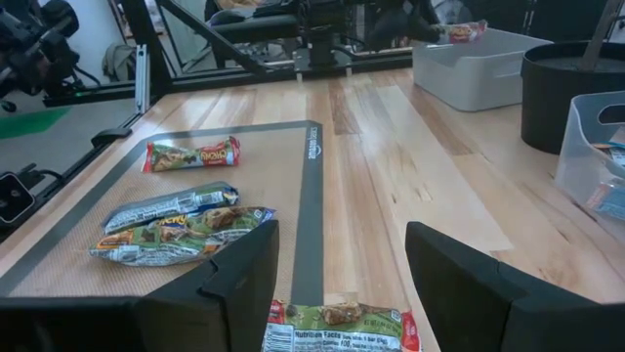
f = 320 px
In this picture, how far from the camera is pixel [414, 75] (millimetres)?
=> It's 610 mm away.
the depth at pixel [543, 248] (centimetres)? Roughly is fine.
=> 26 cm, roughly.
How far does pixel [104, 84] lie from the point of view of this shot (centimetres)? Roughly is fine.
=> Approximately 74 cm.
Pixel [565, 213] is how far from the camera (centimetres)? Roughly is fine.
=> It's about 29 cm away.
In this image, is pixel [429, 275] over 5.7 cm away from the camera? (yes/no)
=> yes
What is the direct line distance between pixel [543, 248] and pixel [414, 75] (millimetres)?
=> 435 mm
